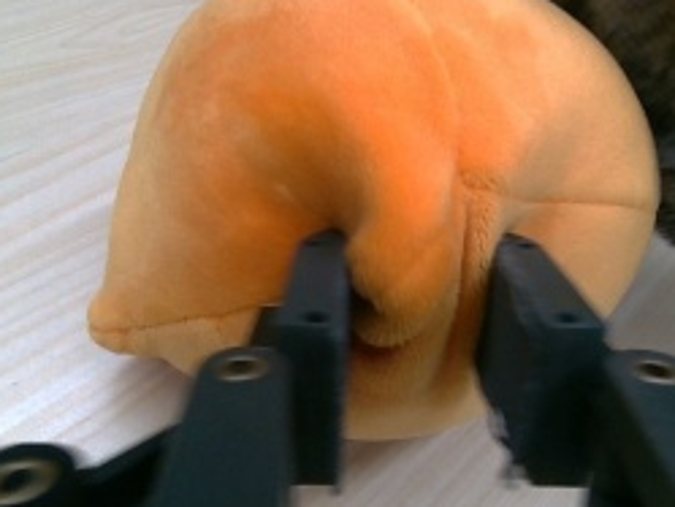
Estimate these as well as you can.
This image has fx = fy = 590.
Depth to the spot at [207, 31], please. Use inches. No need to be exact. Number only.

4

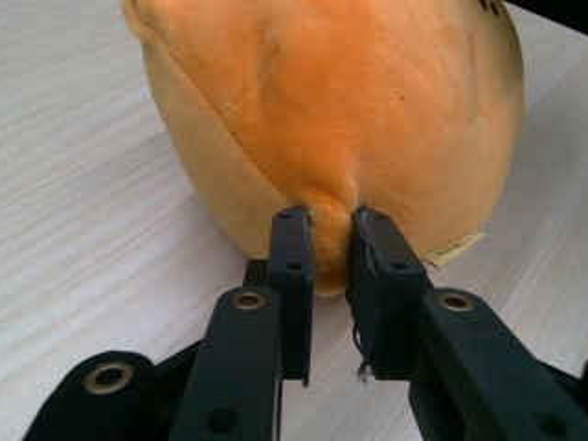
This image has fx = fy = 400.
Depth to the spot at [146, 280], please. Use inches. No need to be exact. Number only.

6

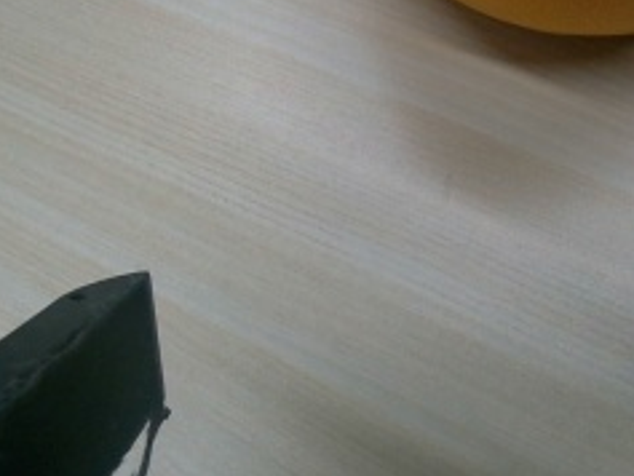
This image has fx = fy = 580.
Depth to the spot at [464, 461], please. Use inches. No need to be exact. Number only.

5

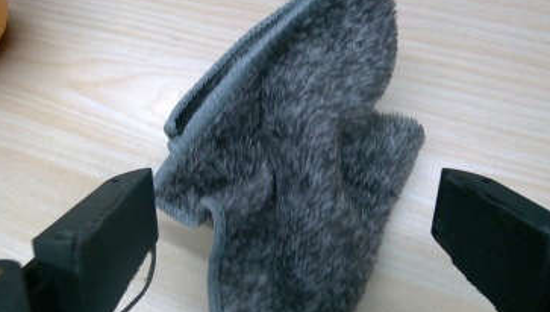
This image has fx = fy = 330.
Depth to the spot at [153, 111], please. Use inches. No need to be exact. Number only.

8

